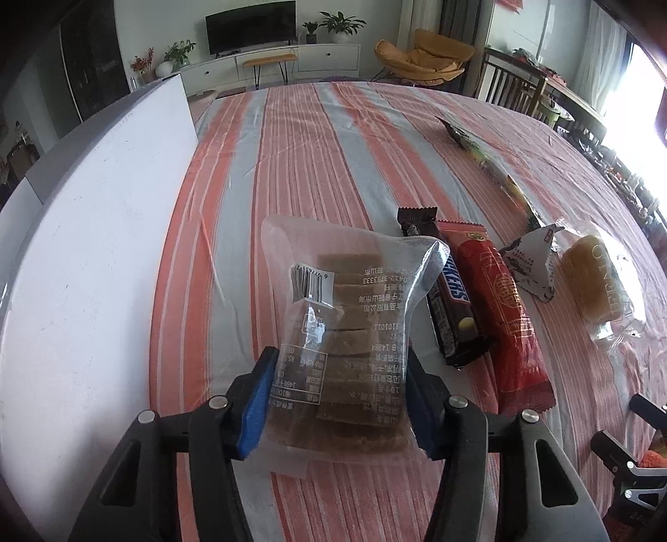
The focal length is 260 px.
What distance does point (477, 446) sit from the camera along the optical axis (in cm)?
5.2

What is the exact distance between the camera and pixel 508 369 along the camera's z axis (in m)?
0.101

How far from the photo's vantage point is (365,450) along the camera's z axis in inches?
3.47

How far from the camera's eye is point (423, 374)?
90 millimetres

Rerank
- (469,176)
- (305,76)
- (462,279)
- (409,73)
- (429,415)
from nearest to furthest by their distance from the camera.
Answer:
(429,415) → (462,279) → (469,176) → (409,73) → (305,76)

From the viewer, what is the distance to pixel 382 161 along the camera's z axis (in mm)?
224

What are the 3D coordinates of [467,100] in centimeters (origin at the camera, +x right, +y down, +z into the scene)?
(28.9, -41.2, 40.3)

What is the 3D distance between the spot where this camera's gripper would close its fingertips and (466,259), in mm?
94

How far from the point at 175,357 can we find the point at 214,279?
5.5 cm

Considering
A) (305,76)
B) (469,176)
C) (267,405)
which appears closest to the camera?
(267,405)

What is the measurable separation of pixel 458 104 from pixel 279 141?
1.281 ft

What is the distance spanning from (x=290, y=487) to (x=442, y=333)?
11.3 centimetres

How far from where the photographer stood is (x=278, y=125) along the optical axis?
265mm

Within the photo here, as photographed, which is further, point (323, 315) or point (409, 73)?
point (409, 73)

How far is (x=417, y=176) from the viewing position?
0.214m

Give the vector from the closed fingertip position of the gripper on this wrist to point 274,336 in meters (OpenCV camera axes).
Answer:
(-0.034, -0.008, 0.004)

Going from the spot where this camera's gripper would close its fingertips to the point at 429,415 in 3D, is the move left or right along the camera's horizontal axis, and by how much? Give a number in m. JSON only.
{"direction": "right", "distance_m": 0.030}

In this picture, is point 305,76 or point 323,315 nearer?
point 323,315

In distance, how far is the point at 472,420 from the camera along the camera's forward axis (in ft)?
0.207

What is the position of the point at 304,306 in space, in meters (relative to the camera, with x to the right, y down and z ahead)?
(-0.014, 0.009, 0.110)

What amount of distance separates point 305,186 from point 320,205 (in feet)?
0.093

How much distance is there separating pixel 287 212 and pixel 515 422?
184 millimetres

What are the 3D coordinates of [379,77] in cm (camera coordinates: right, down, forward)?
(38.4, -187.4, 170.9)

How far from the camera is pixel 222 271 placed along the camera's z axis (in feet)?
0.508

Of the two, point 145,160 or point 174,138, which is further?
point 174,138

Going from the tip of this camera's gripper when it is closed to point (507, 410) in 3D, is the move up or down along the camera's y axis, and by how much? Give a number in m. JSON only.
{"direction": "down", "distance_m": 0.026}

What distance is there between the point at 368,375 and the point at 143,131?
0.697 ft
